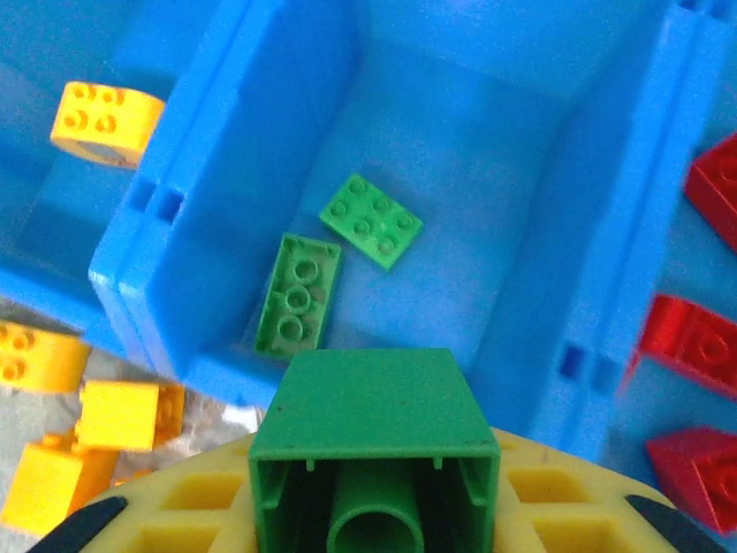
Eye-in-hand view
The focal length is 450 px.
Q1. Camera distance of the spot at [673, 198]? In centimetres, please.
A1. Somewhere near 14.4cm.

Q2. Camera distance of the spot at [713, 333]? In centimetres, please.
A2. Somewhere near 22.3cm.

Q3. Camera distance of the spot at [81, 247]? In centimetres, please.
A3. Somewhere near 26.7cm.

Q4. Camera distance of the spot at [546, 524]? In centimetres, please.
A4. Somewhere near 5.7cm.

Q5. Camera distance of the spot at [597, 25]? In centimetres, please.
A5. Somewhere near 21.4cm.

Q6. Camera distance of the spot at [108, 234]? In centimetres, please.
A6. Somewhere near 15.1cm.

